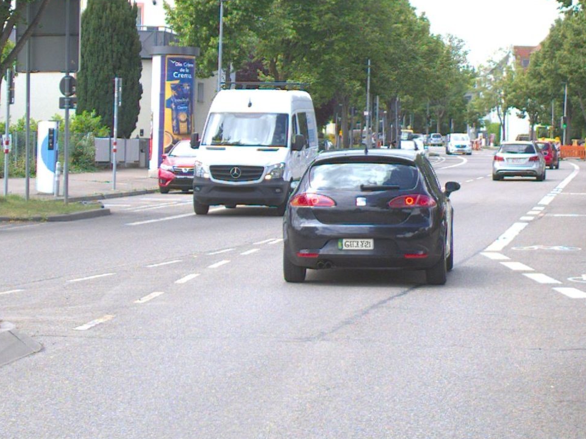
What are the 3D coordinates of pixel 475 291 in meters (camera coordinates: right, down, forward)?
(1.85, 0.73, 21.18)

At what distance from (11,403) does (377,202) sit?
9.71 metres

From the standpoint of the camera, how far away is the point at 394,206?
21.2 metres

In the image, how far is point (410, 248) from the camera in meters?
21.1

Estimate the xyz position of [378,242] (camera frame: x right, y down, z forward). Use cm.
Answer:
(87, 23, 2108)

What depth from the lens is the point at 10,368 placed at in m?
13.5

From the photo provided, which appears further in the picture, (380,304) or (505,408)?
(380,304)

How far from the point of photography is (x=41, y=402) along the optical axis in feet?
39.0

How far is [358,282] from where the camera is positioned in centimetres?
2234

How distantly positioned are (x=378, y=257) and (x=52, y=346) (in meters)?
6.93

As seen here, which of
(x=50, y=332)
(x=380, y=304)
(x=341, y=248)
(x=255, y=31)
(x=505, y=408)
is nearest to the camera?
(x=505, y=408)

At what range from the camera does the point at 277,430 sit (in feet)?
35.6

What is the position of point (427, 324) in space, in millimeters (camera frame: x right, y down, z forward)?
(1110, 861, 17269)

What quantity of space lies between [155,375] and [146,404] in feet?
4.29

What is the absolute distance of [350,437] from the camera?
419 inches

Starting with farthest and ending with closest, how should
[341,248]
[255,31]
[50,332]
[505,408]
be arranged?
[255,31] > [341,248] > [50,332] > [505,408]

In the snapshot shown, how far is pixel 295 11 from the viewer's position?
242ft

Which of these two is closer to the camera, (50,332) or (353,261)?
(50,332)

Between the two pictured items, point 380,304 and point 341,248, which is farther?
point 341,248

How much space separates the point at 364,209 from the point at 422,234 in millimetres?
658

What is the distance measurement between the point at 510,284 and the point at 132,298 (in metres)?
4.64

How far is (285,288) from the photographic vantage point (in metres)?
21.5

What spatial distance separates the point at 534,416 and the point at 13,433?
289 cm
